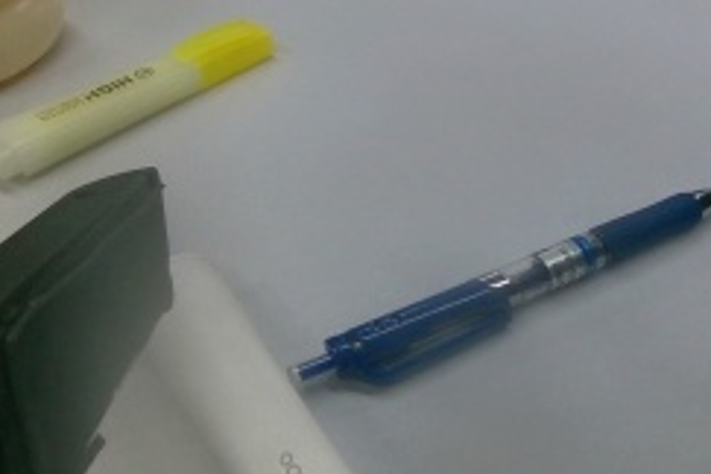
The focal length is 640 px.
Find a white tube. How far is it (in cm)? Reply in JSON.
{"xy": [276, 452], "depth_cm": 13.7}
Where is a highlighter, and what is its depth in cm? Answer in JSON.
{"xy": [57, 130], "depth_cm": 22.5}
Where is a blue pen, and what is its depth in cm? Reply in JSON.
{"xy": [381, 349], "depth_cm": 16.1}
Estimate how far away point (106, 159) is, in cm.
23.0
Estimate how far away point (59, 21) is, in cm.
29.0
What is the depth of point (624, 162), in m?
0.230
